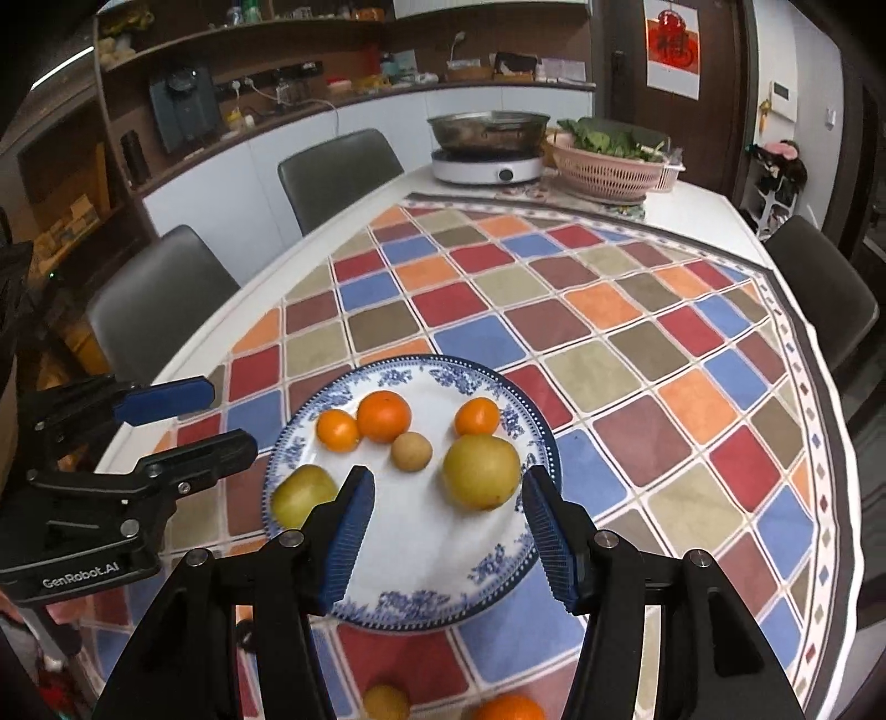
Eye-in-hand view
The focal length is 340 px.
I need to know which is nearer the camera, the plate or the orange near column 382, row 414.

The plate, by the look of it.

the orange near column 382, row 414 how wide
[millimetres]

Somewhere near 40 millimeters.

